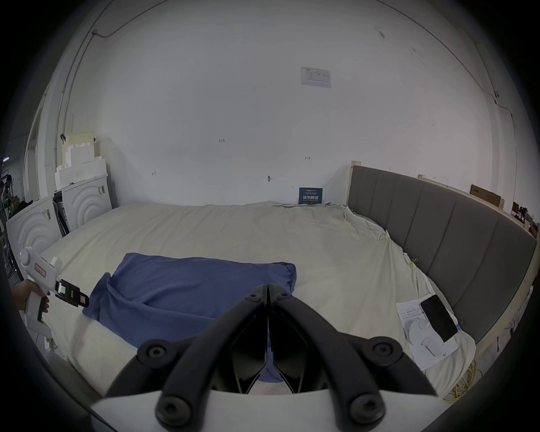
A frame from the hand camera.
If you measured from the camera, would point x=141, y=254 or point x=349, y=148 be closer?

Point x=141, y=254 is closer to the camera.

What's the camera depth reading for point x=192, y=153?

The depth is 1.055 m.

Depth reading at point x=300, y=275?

The depth is 0.448 m.

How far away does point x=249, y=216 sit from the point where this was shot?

Roughly 0.898 m from the viewpoint.

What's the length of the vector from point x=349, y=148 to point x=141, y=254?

Approximately 1.394 m.

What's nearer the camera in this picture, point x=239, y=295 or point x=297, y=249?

Point x=239, y=295 is closer.

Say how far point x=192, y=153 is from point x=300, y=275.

Around 1.115 m.

